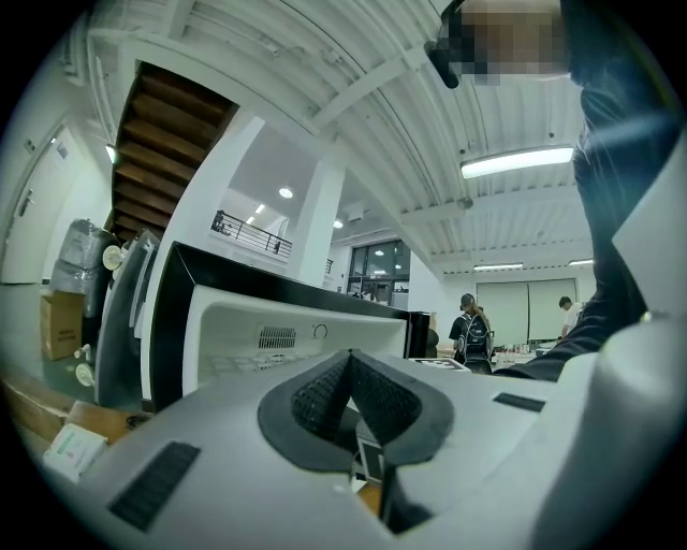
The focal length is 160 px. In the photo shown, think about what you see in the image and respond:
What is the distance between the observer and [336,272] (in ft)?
15.78

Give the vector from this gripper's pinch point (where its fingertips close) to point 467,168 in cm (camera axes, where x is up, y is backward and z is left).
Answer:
(99.8, -101.1, -109.7)

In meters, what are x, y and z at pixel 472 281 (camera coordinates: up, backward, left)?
(-0.283, -3.824, -3.511)

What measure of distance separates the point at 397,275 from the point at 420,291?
85.9 centimetres

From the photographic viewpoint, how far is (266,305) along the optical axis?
11.9cm

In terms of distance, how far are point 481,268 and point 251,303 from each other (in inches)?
183.66

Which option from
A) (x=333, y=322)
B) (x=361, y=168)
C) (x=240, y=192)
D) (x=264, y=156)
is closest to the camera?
(x=333, y=322)

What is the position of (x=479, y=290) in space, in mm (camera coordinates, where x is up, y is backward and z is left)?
(-527, -3779, -3727)

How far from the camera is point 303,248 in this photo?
1112 millimetres

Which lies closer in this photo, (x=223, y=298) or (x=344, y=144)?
(x=223, y=298)

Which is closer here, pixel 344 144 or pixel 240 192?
pixel 344 144

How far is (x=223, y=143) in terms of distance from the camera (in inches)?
33.85

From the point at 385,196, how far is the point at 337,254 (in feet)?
9.59

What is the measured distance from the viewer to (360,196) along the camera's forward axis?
1.99 metres

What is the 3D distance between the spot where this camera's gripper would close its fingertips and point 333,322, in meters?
0.35

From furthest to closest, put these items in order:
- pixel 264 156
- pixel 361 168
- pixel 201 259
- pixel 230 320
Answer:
pixel 264 156
pixel 361 168
pixel 230 320
pixel 201 259

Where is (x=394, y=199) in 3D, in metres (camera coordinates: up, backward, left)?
(1.086, -2.256, -0.726)

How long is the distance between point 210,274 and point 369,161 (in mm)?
2098

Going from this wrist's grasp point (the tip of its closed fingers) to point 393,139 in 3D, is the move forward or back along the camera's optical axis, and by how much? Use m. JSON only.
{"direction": "forward", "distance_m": 1.241}

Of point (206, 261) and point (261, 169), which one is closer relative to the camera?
point (206, 261)

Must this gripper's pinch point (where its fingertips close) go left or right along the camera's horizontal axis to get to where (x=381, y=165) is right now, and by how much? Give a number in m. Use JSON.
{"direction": "right", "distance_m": 0.418}

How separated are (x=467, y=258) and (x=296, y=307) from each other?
164.48 inches

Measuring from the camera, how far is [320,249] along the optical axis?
1.18 m

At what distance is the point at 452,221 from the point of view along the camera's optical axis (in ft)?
7.96

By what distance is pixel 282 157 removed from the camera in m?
2.35

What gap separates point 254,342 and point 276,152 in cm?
307.2

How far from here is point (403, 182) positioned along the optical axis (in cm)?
191.6
